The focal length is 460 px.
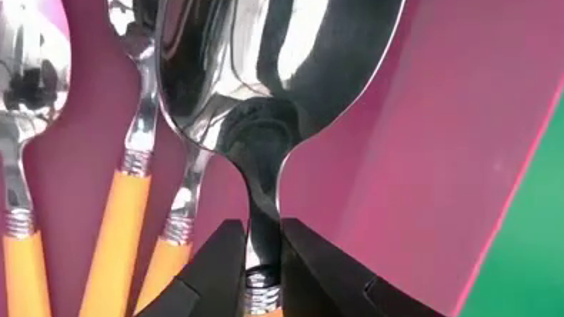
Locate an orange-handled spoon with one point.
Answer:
(264, 40)

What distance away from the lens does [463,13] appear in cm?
15.4

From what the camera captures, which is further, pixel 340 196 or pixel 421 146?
pixel 340 196

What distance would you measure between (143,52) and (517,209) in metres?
0.170

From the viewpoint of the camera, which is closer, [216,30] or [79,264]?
[216,30]

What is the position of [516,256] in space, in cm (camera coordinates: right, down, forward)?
(10.5, 4.4, 22.2)

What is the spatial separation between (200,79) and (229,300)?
0.046 metres

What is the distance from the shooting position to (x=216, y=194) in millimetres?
183

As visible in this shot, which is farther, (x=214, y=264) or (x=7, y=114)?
(x=7, y=114)

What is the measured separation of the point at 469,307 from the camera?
0.745ft

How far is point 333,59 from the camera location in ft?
0.334

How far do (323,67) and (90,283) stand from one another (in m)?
0.134

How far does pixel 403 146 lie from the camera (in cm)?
17.5

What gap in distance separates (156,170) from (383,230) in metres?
0.089

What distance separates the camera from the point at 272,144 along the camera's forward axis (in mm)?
100

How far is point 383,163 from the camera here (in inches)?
7.25

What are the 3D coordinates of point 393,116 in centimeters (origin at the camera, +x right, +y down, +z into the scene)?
(4.1, -1.6, 18.1)

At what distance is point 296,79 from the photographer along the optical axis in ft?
0.325
